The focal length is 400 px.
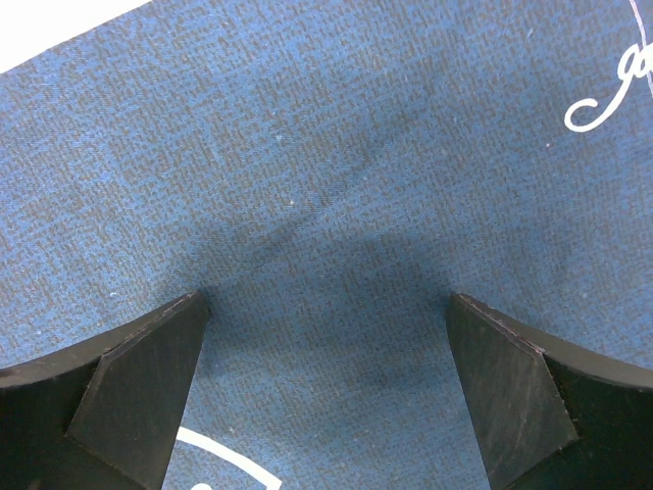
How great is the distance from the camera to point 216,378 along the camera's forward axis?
0.153 meters

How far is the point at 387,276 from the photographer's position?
0.482ft

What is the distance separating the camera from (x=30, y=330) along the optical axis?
0.149 m

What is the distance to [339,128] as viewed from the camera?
14.0 cm

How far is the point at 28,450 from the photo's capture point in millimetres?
63

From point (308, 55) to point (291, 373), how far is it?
0.376ft

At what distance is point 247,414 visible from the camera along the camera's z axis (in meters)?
0.155

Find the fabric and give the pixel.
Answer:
[327,298]

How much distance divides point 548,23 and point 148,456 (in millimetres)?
181

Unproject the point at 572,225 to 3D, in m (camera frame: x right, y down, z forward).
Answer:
(0.091, -0.007, 0.145)

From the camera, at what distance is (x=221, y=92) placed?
138 millimetres

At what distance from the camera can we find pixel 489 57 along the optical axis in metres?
0.137

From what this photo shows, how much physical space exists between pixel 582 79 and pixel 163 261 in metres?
0.161

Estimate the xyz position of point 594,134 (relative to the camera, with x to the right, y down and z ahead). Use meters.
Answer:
(0.096, -0.039, 0.140)

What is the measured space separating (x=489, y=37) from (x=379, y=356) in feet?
0.393
